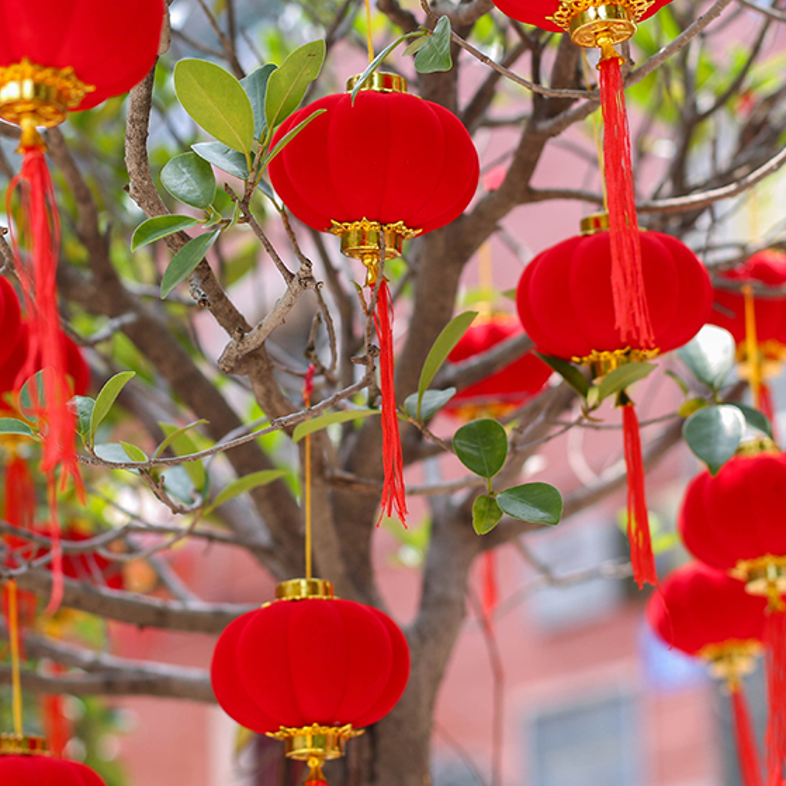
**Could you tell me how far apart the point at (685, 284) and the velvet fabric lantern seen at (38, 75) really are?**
16.0 inches

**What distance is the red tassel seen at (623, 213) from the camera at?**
41.8 inches

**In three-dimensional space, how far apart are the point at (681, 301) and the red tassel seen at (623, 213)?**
4.4 inches

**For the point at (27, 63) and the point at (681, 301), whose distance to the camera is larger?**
the point at (681, 301)

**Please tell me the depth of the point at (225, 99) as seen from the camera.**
41.3 inches

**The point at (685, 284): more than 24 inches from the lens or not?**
yes

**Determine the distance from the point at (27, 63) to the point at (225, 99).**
5.5 inches

